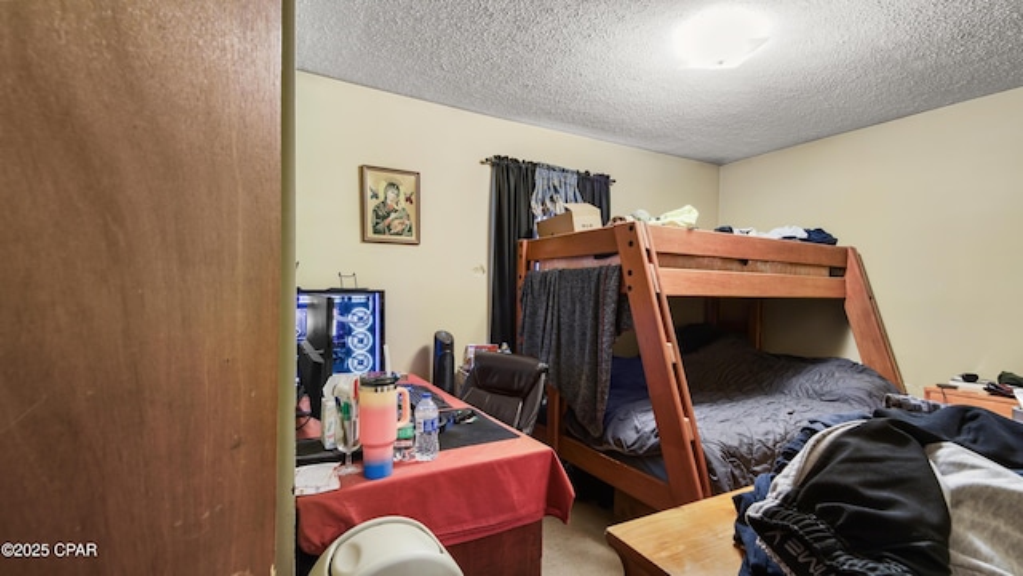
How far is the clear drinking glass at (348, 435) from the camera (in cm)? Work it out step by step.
Edge pixels: (344, 400), (348, 473)
Actual size ≈ 22.1 cm
Size in pixels = √((348 - 344)² + (473 - 400)²) = 73 px
Focal length ≈ 430 px
Distance from the camera = focal length × actual size / size in pixels = 430 × 22.1 / 73 = 130.2 cm
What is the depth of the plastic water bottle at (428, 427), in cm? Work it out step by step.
Edge pixels: (426, 393), (426, 461)
Actual size ≈ 21.9 cm
Size in pixels = 461 - 393 = 68 px
Distance from the camera = focal length × actual size / size in pixels = 430 × 21.9 / 68 = 138.5 cm
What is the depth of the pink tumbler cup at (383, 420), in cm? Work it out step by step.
Edge pixels: (383, 373), (386, 477)
Actual size ≈ 29.3 cm
Size in pixels = √((386 - 383)² + (477 - 373)²) = 104 px
Distance from the camera = focal length × actual size / size in pixels = 430 × 29.3 / 104 = 121.1 cm
